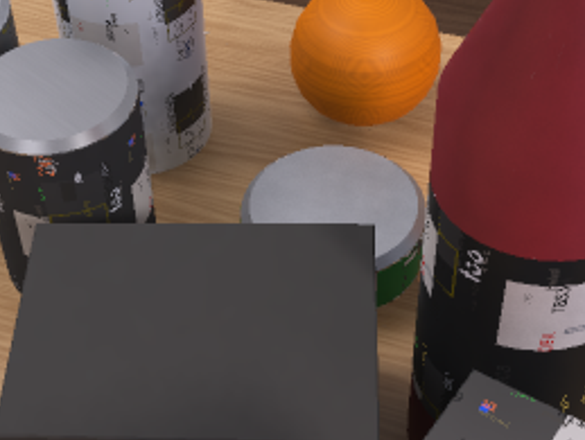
Q1. depth from camera for the spot at pixel x=443, y=14
(in millimetres) Answer in JSON.
A1. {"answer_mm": 1811}

Q2. The spot at pixel x=342, y=64 or the spot at pixel x=466, y=414, which one's closer? Answer in JSON.
A2. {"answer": "spot at pixel x=466, y=414"}

Q3. How far off is the spot at pixel x=236, y=217 from whoever took this picture (millimetres)? Answer in JSON.
A3. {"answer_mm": 651}

Q4. please estimate depth for the spot at pixel x=570, y=71
(in millimetres) Answer in JSON.
A4. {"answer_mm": 389}

Q5. what is distance of the spot at pixel x=398, y=238 to the camera
(in millimetres) Answer in JSON.
A5. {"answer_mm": 592}

Q6. What's the length of the vector from the spot at pixel x=570, y=71 to the spot at pixel x=236, y=217 (millimetres)? Answer in JSON.
A6. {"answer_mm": 286}

Q7. the spot at pixel x=91, y=233 further than 1000 mm from cam
Answer in JSON.
A7. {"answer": false}

